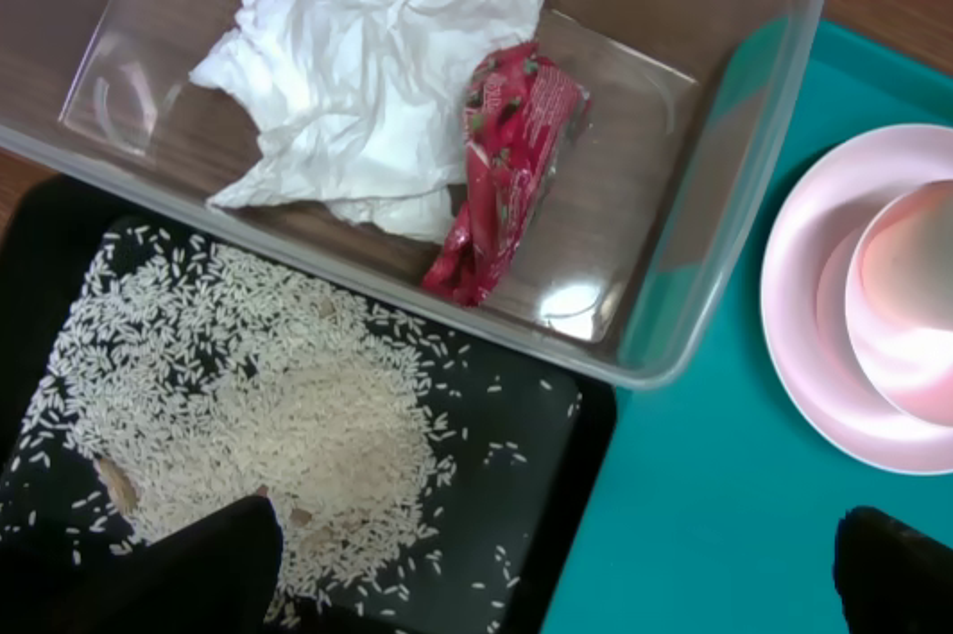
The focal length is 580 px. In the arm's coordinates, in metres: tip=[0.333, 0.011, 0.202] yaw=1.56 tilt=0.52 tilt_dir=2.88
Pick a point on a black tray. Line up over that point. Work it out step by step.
Black tray: at (500, 502)
Where the gripper would land: (503, 406)
Error right in the picture ≈ 0.000 m
Error up in the picture ≈ -0.050 m
Picture right, in the arm's axes = (cos(yaw), sin(yaw)) = (cos(1.56), sin(1.56)) = (0.011, 1.000)
Picture up, in the arm's axes = (-sin(yaw), cos(yaw)) = (-1.000, 0.011)
Move = error right · picture right + error up · picture up = 0.000 · (0.011, 1.000) + (-0.050) · (-1.000, 0.011) = (0.050, -0.001) m
New position = tip + move = (0.333, 0.011) + (0.050, -0.001) = (0.383, 0.010) m
Distance to move = √(0.050² + (-0.001)²) = 0.050 m
Lined up before moving (within 0.02 m)? 0.050 ≥ 0.02, so no
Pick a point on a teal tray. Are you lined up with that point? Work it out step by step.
Teal tray: at (728, 491)
Where the gripper would land: (503, 406)
Error right in the picture ≈ 0.122 m
Error up in the picture ≈ -0.047 m
Picture right, in the arm's axes = (cos(yaw), sin(yaw)) = (cos(1.56), sin(1.56)) = (0.011, 1.000)
Picture up, in the arm's axes = (-sin(yaw), cos(yaw)) = (-1.000, 0.011)
Move = error right · picture right + error up · picture up = 0.122 · (0.011, 1.000) + (-0.047) · (-1.000, 0.011) = (0.048, 0.121) m
New position = tip + move = (0.333, 0.011) + (0.048, 0.121) = (0.381, 0.132) m
Distance to move = √(0.048² + 0.121²) = 0.130 m
Lined up (within 0.02 m)? 0.130 ≥ 0.02, so no
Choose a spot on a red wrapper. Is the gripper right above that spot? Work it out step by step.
Red wrapper: at (525, 110)
Where the gripper would land: (503, 406)
Error right in the picture ≈ 0.007 m
Error up in the picture ≈ 0.136 m
Picture right, in the arm's axes = (cos(yaw), sin(yaw)) = (cos(1.56), sin(1.56)) = (0.011, 1.000)
Picture up, in the arm's axes = (-sin(yaw), cos(yaw)) = (-1.000, 0.011)
Move = error right · picture right + error up · picture up = 0.007 · (0.011, 1.000) + 0.136 · (-1.000, 0.011) = (-0.136, 0.008) m
New position = tip + move = (0.333, 0.011) + (-0.136, 0.008) = (0.197, 0.019) m
Distance to move = √((-0.136)² + 0.008²) = 0.136 m
Lined up (within 0.02 m)? 0.136 ≥ 0.02, so no
